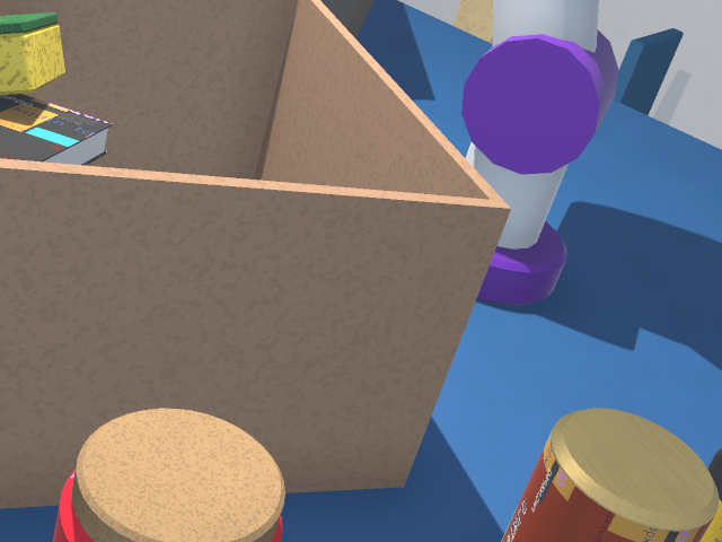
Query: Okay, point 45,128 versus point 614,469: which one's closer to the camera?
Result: Point 614,469
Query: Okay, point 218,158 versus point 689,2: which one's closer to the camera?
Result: Point 218,158
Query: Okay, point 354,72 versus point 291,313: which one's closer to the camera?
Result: Point 291,313
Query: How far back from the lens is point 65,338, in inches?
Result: 17.2 inches
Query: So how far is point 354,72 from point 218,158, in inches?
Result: 6.5 inches
